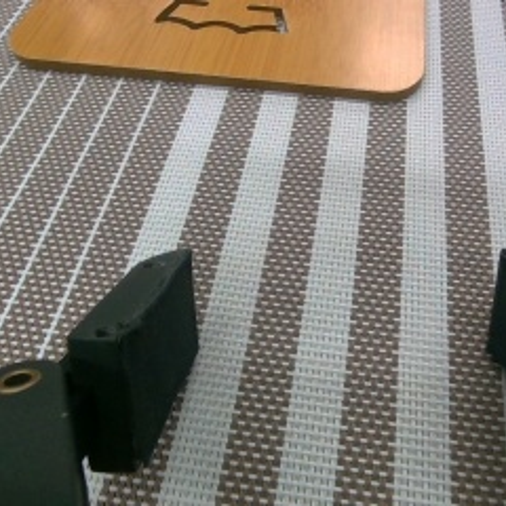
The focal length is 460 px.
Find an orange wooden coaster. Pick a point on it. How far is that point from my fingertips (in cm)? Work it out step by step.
Where the fingertips would meet: at (342, 287), depth ≈ 11.2 cm
Orange wooden coaster: at (327, 47), depth ≈ 15.3 cm
Ahead = object depth − fingertip depth = 15.3 − 11.2 = 4.1 cm
Right of the fingertips ≈ -0.2 cm
Down from the fingertips ≈ -7.7 cm
Total distance = √(ahead² + right² + down²) = √(4.1² + (-0.2)² + (-7.7)²) = 8.7 cm
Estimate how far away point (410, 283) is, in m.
0.112
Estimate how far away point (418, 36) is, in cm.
15.5
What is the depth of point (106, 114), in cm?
14.2
